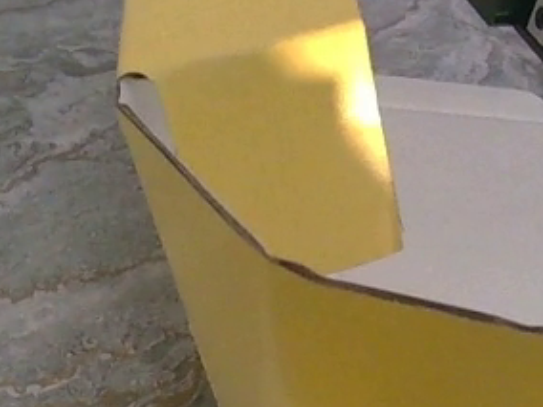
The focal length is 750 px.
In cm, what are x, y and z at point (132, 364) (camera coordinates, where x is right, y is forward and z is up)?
(-3.8, 20.9, -4.4)

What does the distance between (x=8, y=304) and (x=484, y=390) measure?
6.86 inches

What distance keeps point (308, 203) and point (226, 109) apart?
18mm

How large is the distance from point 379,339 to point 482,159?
26.2 cm

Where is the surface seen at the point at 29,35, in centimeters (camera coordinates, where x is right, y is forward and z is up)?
(-9.4, 32.0, 6.5)

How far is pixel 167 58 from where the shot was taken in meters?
0.099

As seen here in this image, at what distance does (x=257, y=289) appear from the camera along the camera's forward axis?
3.14 inches

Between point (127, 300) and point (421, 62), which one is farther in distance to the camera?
point (421, 62)

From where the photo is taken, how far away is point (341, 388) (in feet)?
0.263

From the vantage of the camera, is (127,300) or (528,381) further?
(127,300)

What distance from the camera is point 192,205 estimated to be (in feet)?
0.298

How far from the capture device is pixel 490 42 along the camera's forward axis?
40.5 centimetres

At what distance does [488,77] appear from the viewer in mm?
377

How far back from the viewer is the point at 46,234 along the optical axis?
0.241 meters

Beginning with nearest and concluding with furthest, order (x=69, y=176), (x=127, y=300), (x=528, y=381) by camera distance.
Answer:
(x=528, y=381)
(x=127, y=300)
(x=69, y=176)

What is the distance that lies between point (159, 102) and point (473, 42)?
0.333 metres

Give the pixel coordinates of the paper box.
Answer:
[325,67]

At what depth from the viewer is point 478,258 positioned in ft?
0.886
